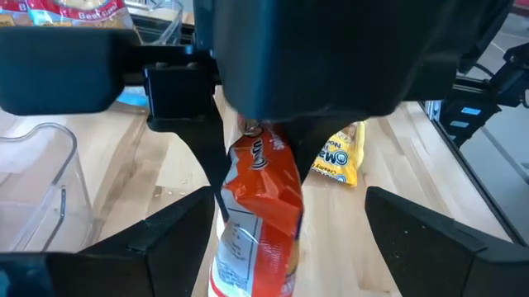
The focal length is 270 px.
Query: Which way, up or down in the image, would the Maruchan beef noodle packet at [102, 13] have to slide to end up at the red Maruchan packet at [254, 265]?
Result: down
Query: Within the camera frame, is the red Maruchan packet at [254, 265] situated up or down from the yellow packet at [339, 160]?
Result: down
Query: left or right: which way does the red Maruchan packet at [254, 265] go to reach the yellow packet at [339, 160]?
Result: right
